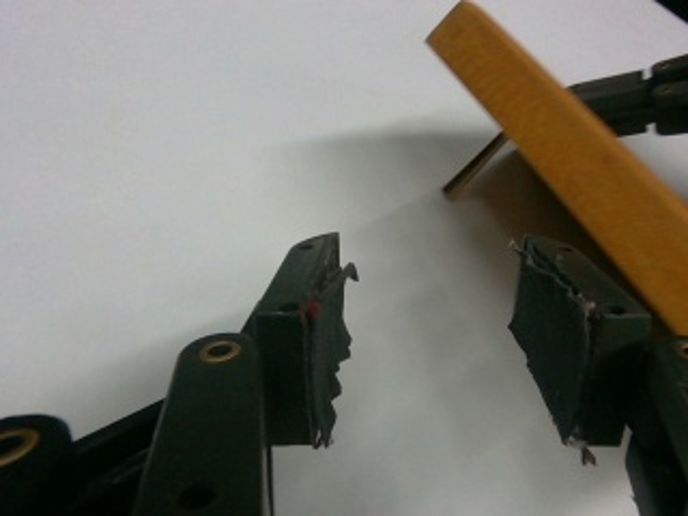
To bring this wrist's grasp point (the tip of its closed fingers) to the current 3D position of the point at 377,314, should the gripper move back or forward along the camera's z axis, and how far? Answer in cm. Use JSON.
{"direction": "forward", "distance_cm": 6.4}

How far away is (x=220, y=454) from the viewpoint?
2.15 inches

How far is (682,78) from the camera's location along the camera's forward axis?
19.3 centimetres

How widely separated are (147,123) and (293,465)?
156 millimetres

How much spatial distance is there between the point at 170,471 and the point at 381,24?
1.007 feet

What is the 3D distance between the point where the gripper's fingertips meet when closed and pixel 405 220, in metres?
0.096

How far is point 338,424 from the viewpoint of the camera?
148mm

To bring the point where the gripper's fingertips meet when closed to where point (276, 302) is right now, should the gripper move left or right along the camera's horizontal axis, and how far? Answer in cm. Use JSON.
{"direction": "left", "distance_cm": 3.1}

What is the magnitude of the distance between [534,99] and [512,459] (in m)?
0.114

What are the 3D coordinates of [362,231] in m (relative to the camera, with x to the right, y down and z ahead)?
(0.008, -0.011, 0.196)

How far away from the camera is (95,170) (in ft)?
0.626

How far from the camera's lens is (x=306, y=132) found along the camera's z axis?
0.743 ft

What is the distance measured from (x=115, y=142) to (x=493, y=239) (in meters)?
0.167

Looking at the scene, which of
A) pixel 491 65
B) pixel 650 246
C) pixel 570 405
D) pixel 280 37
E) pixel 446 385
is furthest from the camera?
pixel 280 37

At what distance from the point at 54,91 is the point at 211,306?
0.420 ft

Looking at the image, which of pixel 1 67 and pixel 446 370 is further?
pixel 1 67

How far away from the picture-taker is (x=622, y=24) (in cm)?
38.6

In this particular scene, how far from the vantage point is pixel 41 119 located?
0.661 feet

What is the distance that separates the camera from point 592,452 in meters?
0.155

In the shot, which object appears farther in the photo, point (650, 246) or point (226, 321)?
point (226, 321)

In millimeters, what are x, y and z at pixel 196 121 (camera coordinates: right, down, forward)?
(-66, -62, 218)

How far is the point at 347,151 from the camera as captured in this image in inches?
8.81

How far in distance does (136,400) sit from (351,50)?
222mm

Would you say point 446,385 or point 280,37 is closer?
point 446,385

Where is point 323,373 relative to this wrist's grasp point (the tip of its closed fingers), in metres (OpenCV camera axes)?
(-0.024, 0.019, -0.024)

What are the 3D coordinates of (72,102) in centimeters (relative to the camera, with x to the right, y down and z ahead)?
(-11.6, -6.7, 21.1)

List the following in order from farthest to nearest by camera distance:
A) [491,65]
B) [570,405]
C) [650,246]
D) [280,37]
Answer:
[280,37] → [491,65] → [650,246] → [570,405]
